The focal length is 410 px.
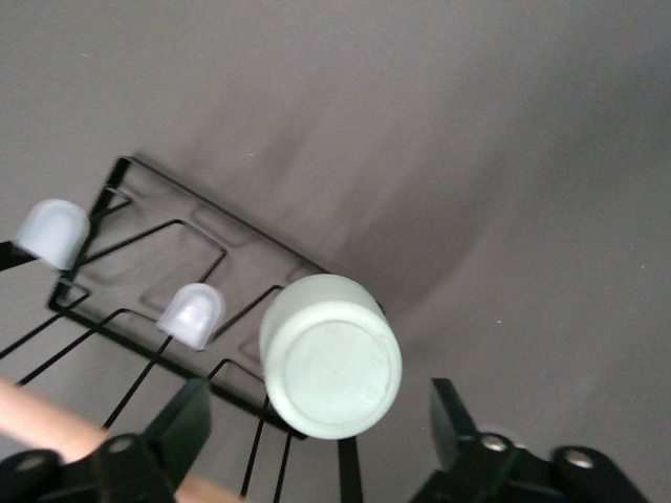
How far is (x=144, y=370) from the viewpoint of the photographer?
12.78 inches

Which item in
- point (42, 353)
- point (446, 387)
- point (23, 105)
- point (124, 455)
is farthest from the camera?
point (42, 353)

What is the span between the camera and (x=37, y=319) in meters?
0.314

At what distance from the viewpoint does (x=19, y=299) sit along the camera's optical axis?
310 millimetres

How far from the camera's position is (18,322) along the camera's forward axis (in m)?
0.313

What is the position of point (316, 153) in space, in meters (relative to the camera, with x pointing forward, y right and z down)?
(0.303, -0.017, -0.074)

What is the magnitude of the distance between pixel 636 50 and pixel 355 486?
36.0cm

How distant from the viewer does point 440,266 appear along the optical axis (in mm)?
325

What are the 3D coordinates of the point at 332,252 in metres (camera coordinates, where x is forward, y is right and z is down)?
(0.317, -0.004, -0.001)

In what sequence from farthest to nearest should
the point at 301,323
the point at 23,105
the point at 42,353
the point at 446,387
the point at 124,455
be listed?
the point at 42,353 > the point at 23,105 > the point at 301,323 > the point at 446,387 > the point at 124,455

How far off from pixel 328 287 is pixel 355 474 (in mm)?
106

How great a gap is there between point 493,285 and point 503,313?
1.06 inches

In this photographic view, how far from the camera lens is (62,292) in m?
0.310

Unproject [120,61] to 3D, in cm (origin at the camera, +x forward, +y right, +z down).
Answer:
(28.3, -15.4, -13.5)

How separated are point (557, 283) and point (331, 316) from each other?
25.0cm

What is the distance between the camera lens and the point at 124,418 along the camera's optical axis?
0.332m

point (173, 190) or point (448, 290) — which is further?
point (448, 290)

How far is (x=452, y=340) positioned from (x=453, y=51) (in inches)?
8.82

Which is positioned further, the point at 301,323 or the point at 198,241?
the point at 198,241

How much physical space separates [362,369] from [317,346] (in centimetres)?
2.1

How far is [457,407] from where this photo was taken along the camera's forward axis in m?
0.128

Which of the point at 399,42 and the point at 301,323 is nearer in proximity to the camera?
the point at 301,323

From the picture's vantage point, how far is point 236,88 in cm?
29.1
